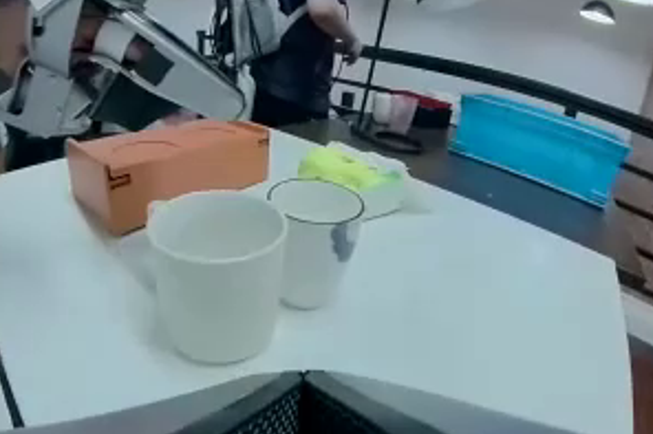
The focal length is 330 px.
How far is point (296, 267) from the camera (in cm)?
25.7
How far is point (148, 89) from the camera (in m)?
0.18
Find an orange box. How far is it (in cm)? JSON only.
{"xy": [168, 177], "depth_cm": 36.8}
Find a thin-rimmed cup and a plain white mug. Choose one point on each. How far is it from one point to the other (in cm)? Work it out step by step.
Thin-rimmed cup: pixel (314, 243), depth ≈ 24.4 cm
Plain white mug: pixel (221, 278), depth ≈ 18.3 cm
Gap across the image ≈ 5.6 cm
Depth gap = 24.4 − 18.3 = 6.1 cm
Distance = √(gap across the image² + depth gap²) = √(5.6² + 6.1²) = 8.3 cm
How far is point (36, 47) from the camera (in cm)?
15.3
